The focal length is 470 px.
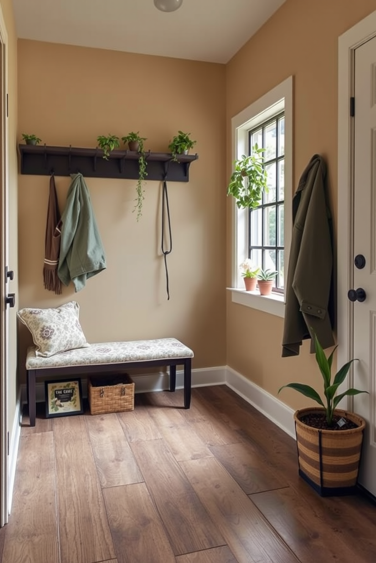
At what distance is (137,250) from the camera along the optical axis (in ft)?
12.1

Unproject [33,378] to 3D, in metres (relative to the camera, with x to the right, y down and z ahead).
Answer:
(-1.01, 0.64, 3.08)

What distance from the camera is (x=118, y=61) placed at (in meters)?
3.59

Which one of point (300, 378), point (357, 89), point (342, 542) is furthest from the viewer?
point (300, 378)

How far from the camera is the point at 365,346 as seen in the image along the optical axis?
7.22ft

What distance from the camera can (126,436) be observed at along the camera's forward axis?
9.50ft

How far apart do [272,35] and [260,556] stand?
2.93 m

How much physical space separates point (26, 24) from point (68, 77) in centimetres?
43

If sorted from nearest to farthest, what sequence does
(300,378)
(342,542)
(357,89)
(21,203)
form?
1. (342,542)
2. (357,89)
3. (300,378)
4. (21,203)

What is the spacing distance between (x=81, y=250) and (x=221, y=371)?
1546 mm

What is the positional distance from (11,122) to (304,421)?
2399mm

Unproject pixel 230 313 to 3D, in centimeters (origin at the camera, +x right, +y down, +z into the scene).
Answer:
(35, 26, 387)

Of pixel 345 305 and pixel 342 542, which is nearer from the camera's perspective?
pixel 342 542

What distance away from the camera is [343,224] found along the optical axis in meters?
2.33

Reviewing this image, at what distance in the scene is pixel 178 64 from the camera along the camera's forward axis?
374cm

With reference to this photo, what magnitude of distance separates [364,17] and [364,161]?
2.15 feet

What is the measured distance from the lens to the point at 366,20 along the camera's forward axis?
2.12 m

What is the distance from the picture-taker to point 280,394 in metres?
3.05

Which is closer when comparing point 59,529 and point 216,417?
point 59,529

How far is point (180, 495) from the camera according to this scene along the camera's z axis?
2.20 metres

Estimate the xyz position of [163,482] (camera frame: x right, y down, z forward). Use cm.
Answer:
(-12, 100, 232)

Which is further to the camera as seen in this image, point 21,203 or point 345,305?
point 21,203

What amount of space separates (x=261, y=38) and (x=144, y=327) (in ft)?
7.41
